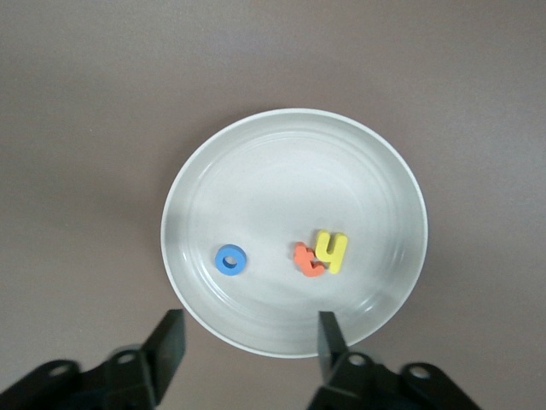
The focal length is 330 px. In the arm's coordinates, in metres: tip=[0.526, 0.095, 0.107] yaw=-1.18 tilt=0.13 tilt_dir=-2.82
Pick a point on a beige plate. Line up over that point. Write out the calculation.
Beige plate: pixel (290, 115)
Where the gripper would land: (261, 247)
Error right in the image ≈ 0.022 m
Error up in the image ≈ 0.102 m
Image right, in the arm's axes = (cos(yaw), sin(yaw)) = (cos(-1.18), sin(-1.18)) = (0.381, -0.925)
Image up, in the arm's axes = (-sin(yaw), cos(yaw)) = (0.925, 0.381)
Move = error right × image right + error up × image up = 0.022 × (0.381, -0.925) + 0.102 × (0.925, 0.381) = (0.103, 0.019) m
Goal = tip + move = (0.526, 0.095) + (0.103, 0.019) = (0.629, 0.114) m
Length of the move = √(0.103² + 0.019²) = 0.105 m
Lined up to begin with (within 0.02 m)? 0.105 ≥ 0.02, so no
